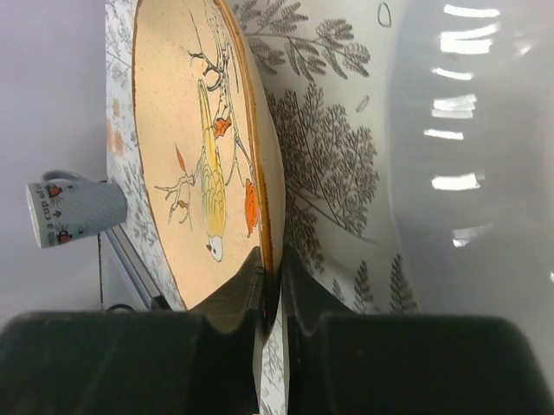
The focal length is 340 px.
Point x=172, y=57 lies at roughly 19.3 centimetres from the camera.
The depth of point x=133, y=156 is 34.4 centimetres.
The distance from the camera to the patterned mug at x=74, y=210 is 34.8 centimetres.
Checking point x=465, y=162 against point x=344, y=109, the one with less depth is point x=465, y=162.
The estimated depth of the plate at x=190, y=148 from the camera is 20.9 centimetres.
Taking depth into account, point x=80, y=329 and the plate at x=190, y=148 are 18.6 centimetres apart.
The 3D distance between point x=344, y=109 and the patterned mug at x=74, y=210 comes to 31.7 centimetres.
